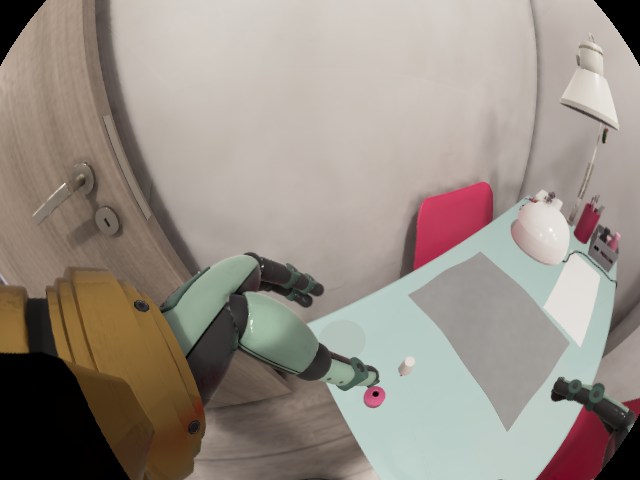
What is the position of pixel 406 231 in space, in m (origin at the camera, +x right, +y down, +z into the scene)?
(0.271, -0.027, 0.652)

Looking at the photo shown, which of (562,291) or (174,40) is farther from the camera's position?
(562,291)

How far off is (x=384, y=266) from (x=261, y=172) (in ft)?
1.647

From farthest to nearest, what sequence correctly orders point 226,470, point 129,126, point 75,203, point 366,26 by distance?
point 226,470
point 366,26
point 129,126
point 75,203

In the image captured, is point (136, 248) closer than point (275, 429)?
Yes

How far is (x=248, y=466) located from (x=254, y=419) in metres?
0.256

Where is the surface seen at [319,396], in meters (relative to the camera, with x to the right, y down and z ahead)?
(-0.002, 0.729, 0.843)

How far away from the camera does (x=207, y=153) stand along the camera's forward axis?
35.6 cm

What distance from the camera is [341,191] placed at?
1.638 feet

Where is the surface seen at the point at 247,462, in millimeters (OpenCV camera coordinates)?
(-326, 1001, 581)

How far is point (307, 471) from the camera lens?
0.551 meters

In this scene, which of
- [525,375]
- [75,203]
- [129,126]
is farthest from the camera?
[129,126]

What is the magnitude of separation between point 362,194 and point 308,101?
25.5 centimetres

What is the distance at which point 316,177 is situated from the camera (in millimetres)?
460

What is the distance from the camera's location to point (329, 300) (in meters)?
0.725

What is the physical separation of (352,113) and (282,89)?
151 millimetres

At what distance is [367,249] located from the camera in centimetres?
63.9

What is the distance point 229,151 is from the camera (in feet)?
1.211

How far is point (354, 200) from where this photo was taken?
525 mm

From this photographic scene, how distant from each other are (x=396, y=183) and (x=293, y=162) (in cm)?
27.6

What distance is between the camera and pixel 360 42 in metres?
0.306

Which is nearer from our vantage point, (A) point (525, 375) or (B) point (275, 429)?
(A) point (525, 375)

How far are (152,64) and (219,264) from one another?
1.396 ft
